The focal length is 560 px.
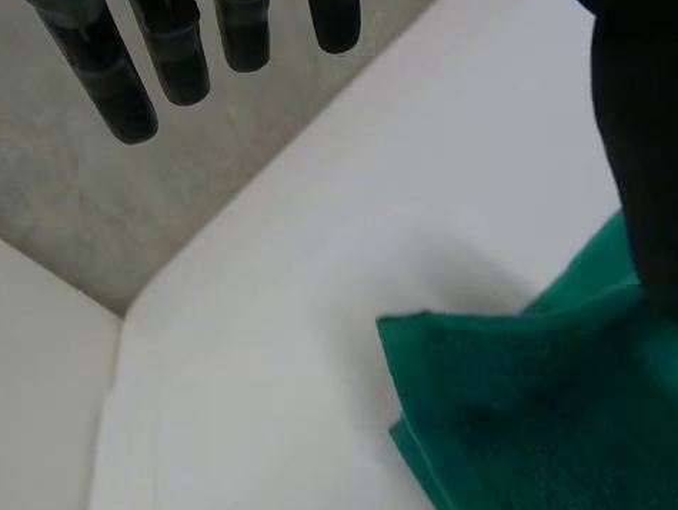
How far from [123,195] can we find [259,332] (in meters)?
0.317

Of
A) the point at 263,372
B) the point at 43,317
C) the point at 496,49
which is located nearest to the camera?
the point at 263,372

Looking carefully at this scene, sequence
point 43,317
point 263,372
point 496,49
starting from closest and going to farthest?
point 263,372
point 496,49
point 43,317

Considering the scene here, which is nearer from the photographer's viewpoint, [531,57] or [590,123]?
[590,123]

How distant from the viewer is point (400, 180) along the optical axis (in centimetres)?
40.8

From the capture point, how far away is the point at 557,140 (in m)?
0.315

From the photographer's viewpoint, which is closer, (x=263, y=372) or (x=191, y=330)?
(x=263, y=372)

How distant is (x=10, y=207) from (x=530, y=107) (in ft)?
1.780

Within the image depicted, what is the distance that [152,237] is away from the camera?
0.664 metres

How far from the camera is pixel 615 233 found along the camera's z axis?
0.240m

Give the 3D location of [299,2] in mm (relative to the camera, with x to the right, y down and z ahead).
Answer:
(-42, -268, 598)

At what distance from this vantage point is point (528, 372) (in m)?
0.222

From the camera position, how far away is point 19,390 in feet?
1.514

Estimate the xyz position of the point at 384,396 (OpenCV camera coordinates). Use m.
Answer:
(0.023, 0.070, 0.276)

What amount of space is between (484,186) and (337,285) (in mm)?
115

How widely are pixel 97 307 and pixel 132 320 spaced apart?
50 millimetres

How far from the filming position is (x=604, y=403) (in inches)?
7.78

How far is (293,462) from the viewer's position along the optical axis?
0.953ft

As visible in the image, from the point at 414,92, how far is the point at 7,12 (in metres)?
0.391

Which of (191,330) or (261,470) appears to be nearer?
(261,470)

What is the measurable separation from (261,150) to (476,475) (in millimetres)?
509

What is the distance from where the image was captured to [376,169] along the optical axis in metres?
0.449

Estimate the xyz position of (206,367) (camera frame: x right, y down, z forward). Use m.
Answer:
(-0.101, 0.086, 0.429)
